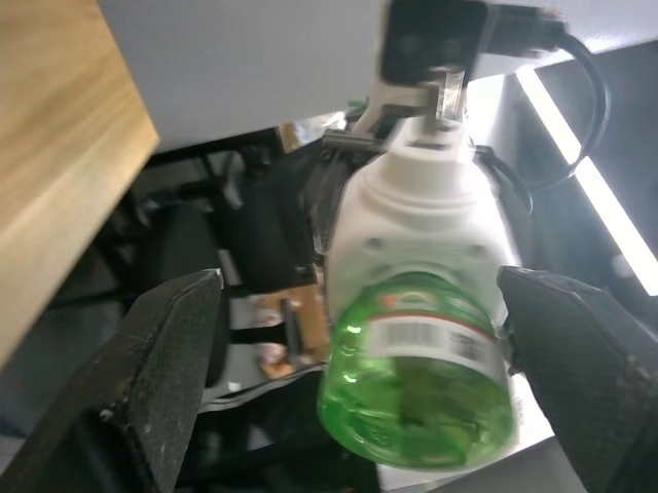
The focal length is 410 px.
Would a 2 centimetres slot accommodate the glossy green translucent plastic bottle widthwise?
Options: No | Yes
No
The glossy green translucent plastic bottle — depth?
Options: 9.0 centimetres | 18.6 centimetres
9.0 centimetres
